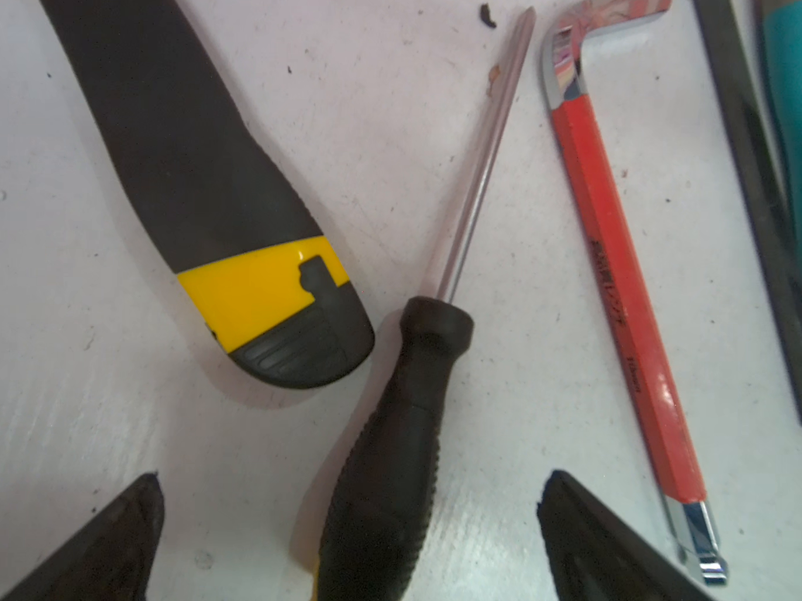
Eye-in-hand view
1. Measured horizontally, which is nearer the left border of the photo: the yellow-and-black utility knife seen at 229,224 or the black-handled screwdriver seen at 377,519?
the yellow-and-black utility knife
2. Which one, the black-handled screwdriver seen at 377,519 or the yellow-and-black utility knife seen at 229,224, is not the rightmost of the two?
the yellow-and-black utility knife
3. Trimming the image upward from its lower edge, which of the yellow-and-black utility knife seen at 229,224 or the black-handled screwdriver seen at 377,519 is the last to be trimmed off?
the yellow-and-black utility knife
